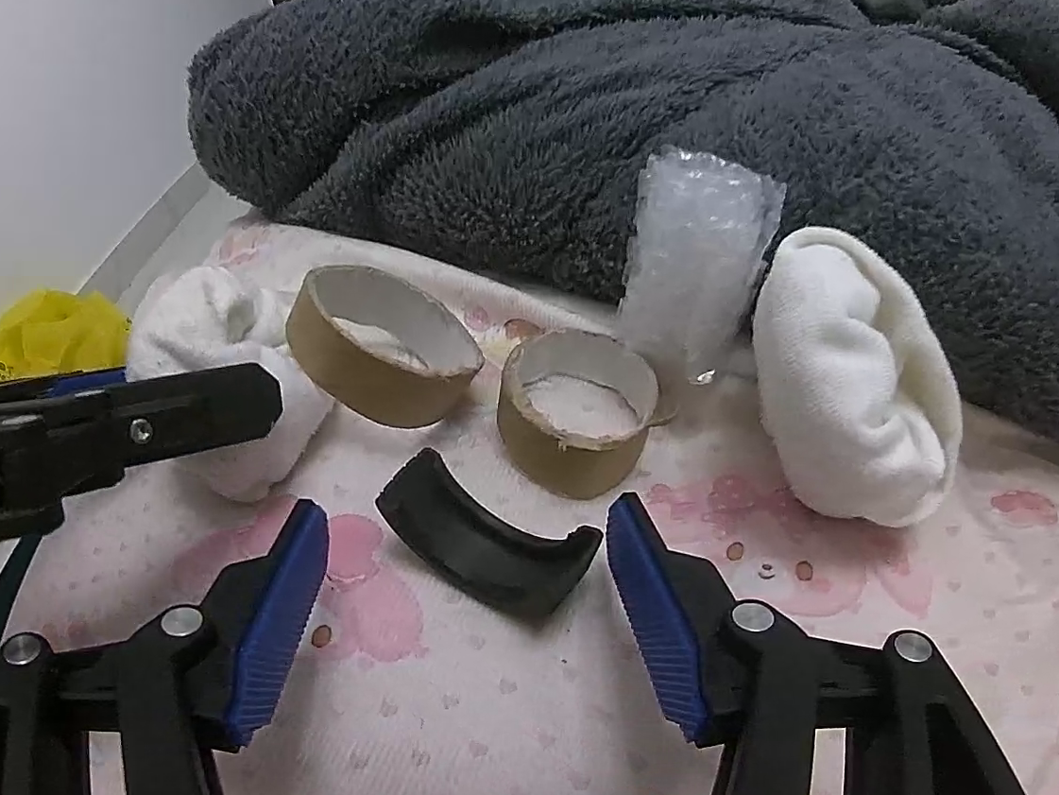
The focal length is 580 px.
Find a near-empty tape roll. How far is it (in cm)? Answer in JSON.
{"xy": [397, 392], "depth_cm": 15.4}
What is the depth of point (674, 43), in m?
0.20
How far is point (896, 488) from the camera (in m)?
0.10
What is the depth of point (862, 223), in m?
0.14
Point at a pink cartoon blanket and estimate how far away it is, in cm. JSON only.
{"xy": [454, 776], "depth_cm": 9.7}
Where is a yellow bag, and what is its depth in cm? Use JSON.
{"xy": [50, 333], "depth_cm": 86.9}
